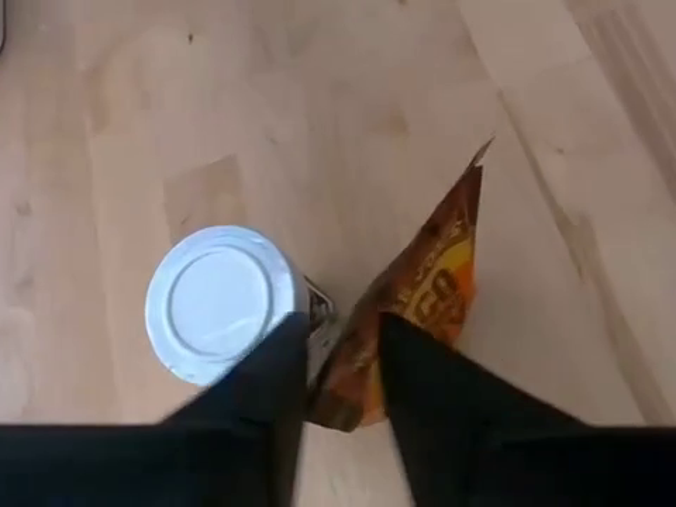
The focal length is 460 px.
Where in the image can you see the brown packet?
(411,317)

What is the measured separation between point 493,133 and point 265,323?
0.167 meters

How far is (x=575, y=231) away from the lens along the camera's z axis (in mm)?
211

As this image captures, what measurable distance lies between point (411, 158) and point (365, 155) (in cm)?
2.4

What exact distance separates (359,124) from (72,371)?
0.208 meters

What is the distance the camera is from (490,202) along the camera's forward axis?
0.727 ft

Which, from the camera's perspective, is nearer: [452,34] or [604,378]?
[604,378]

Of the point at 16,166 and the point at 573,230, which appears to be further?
the point at 16,166

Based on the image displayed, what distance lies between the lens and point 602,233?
0.209 m

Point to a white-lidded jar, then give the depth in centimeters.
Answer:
(221, 302), 12.0 centimeters

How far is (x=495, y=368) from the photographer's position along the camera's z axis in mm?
202

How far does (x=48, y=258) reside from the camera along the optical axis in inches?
10.33

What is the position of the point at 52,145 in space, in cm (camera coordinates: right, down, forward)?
(-18.7, -7.1, 28.4)

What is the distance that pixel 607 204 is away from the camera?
21.1 centimetres

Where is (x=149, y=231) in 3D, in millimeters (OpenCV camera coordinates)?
(-108, -13, 254)

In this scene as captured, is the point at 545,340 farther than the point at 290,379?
Yes

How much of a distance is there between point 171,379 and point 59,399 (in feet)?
0.228

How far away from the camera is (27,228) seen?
0.272 m

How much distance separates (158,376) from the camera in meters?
0.230
